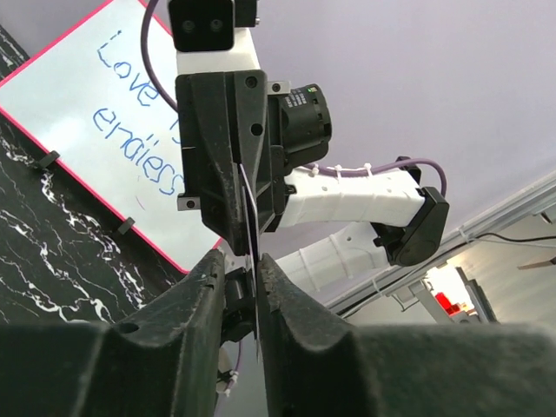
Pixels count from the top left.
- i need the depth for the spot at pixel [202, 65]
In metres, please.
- 0.258 metres
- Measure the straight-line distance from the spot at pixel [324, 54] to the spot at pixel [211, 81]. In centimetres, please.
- 53.1 centimetres
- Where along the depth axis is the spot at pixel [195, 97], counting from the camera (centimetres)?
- 23.6 centimetres
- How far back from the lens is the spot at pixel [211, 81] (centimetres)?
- 23.8 centimetres
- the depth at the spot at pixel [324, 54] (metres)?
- 0.711 metres
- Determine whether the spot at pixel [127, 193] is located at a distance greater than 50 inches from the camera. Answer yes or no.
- no
